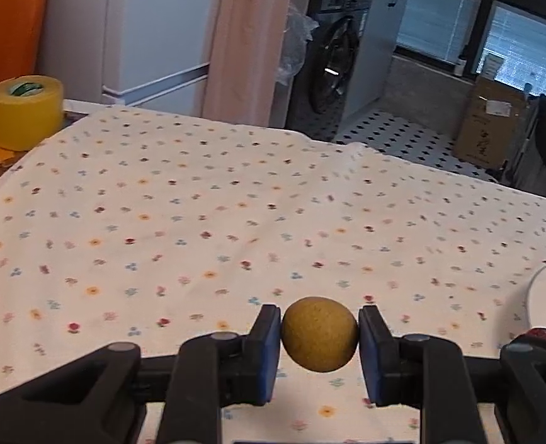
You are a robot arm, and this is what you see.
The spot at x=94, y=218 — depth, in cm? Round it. 34 cm
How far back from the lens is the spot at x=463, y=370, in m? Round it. 0.09 m
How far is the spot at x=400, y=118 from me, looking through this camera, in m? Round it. 2.76 m
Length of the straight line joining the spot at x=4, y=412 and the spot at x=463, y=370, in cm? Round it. 9 cm
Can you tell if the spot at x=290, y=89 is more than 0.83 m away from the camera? yes
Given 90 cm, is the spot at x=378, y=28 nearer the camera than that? no
